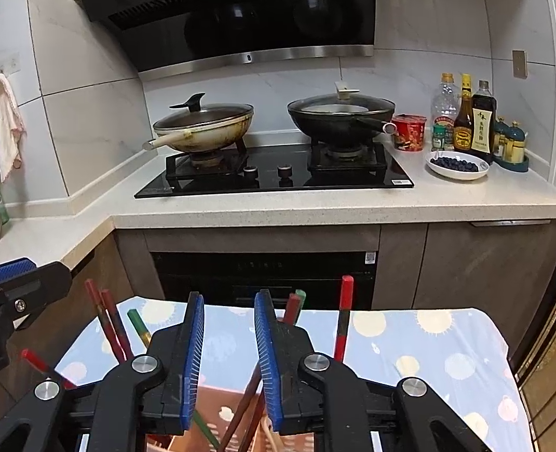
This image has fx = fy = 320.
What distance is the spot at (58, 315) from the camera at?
Around 557 millimetres
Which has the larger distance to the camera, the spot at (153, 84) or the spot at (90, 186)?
The spot at (153, 84)
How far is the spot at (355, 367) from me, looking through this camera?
Around 392 millimetres
